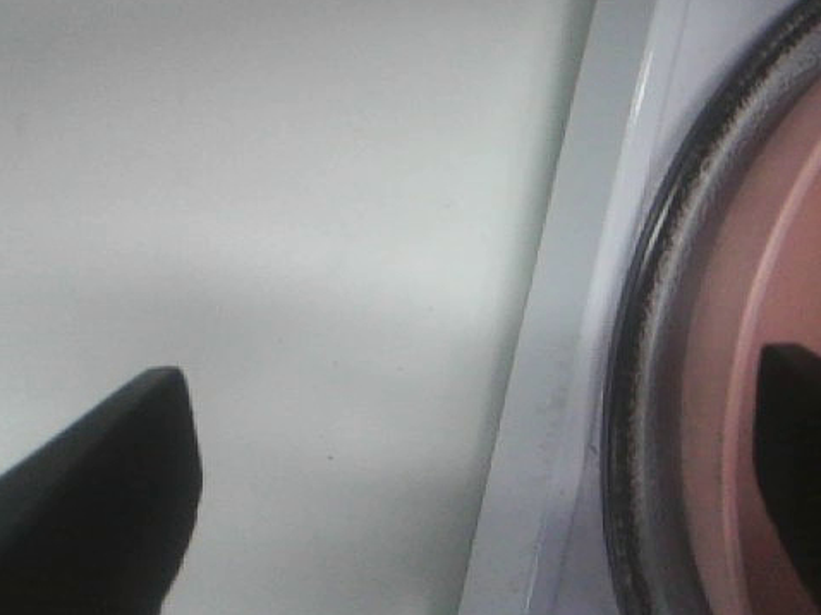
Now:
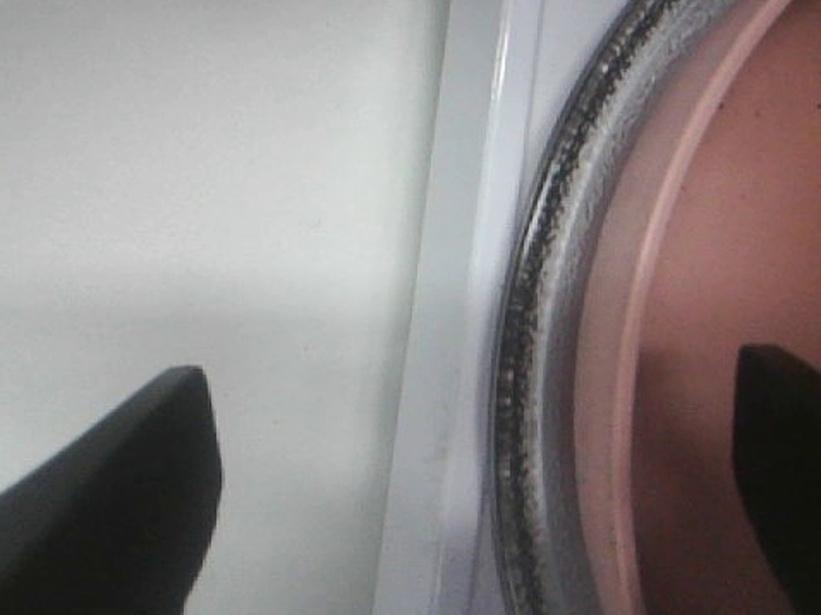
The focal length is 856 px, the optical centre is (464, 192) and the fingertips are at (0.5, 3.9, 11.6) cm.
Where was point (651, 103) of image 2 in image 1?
[764, 129]
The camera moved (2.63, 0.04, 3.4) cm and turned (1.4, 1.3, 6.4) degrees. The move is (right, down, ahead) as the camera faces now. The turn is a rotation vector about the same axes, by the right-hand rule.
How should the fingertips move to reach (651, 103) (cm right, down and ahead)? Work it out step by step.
In image 1: (764, 129)
Lens distortion: small
Corrected for the turn = (764, 129) rotated by (-1.4, -1.3, -6.4) degrees = (734, 119)
Parallax in x = 734 − 651 = 83 px
Pixels from centre = 734 − 464 = 270 px
Depth = (focal length × move right − pixels from centre × move ahead) ÷ parallax = (856 × 2.63 − 270 × 3.4) ÷ 83 = (2251.28 − 918) ÷ 83 = 1333.28 ÷ 83 = 16.1 cm
Right of the camera = (x − centre x) × depth ÷ focal length = (651 − 464) × 16.1 ÷ 856 = 3.5 cm
Down from the camera = (y − centre y) × depth ÷ focal length = (103 − 192) × 16.1 ÷ 856 = -1.7 cm
Offset = (right, down, depth) − fingertips = (3.5, -1.7, 16.1) − (0.5, 3.9, 11.6) = (3.0, -5.6, 4.5) cm
If I closed now, would that point be between the fingertips? no
